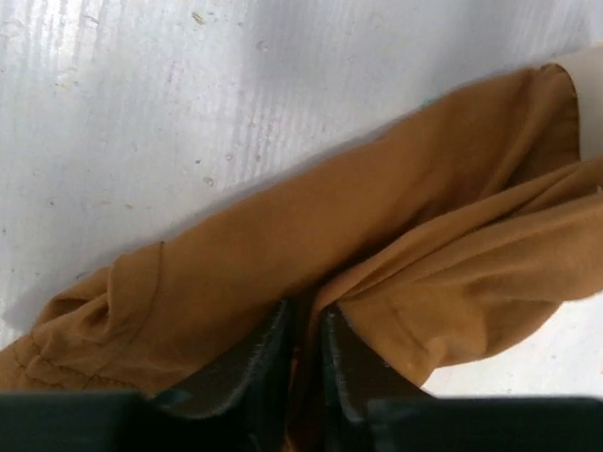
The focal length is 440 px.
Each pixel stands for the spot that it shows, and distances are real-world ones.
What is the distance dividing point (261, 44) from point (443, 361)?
0.127 meters

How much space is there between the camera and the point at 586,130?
0.146 meters

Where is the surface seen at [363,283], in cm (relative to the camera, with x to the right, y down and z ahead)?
(2.0, 1.8, 13.9)

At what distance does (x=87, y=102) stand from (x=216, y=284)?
5.7cm

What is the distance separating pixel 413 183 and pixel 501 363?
11.6 centimetres

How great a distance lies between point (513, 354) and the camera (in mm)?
204

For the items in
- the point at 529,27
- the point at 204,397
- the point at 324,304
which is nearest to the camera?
the point at 204,397

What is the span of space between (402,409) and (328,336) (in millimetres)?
75

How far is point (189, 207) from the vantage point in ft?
0.422

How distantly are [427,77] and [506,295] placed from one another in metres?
0.079

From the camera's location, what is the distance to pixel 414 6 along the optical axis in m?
0.138

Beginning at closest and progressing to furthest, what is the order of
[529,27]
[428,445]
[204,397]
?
[428,445] → [204,397] → [529,27]

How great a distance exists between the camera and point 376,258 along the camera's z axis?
0.135m

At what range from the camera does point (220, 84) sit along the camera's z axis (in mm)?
123

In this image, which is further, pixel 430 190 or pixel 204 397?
pixel 430 190

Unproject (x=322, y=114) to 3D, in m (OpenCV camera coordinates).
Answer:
(0.007, -0.034, 0.136)

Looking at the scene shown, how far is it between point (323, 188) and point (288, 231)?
0.017 meters

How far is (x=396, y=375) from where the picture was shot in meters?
0.084

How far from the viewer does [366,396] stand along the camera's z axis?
0.071 meters

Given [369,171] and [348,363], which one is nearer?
[348,363]

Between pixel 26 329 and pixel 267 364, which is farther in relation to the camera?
pixel 26 329

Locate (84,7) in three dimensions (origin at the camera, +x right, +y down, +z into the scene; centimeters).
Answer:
(-5.1, -5.2, 10.7)

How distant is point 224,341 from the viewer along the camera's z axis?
0.130 m
